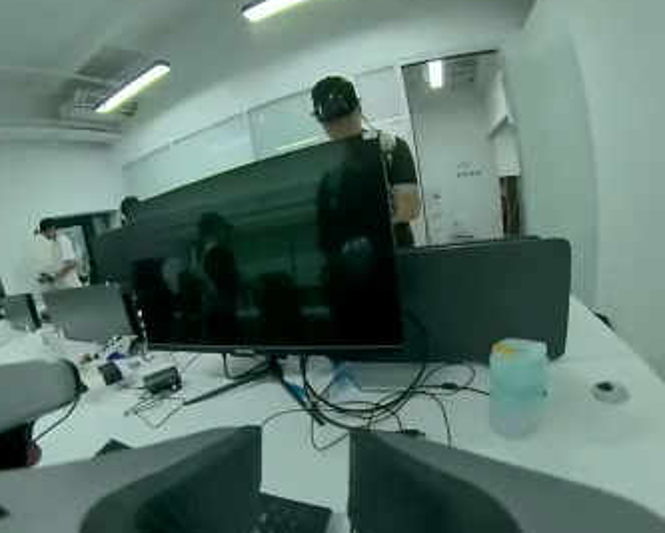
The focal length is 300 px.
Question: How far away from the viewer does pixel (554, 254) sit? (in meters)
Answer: Around 0.473 m.

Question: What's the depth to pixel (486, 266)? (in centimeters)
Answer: Around 51.7 cm.

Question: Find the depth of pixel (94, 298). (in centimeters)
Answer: Around 95.7 cm.

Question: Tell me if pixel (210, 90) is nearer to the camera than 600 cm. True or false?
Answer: True.

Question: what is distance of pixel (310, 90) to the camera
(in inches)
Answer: Around 109.3 in.

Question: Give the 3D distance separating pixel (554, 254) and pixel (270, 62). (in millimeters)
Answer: Around 3316 mm.

